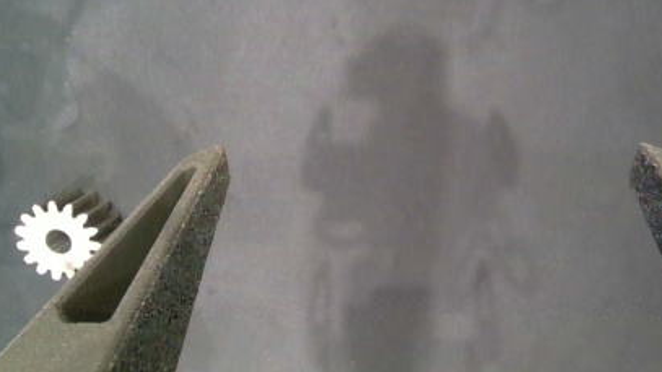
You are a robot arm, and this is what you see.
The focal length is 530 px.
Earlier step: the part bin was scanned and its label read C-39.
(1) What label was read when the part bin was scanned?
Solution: The part bin's label read C-39.
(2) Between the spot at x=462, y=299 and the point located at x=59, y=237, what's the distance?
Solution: approx. 26.0 centimeters
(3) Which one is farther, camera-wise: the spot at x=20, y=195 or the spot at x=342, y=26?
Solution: the spot at x=20, y=195
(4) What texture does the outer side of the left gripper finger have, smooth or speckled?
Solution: Speckled
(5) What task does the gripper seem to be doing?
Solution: Possibly reaching to pick up a part
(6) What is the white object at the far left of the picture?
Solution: A toothed gear
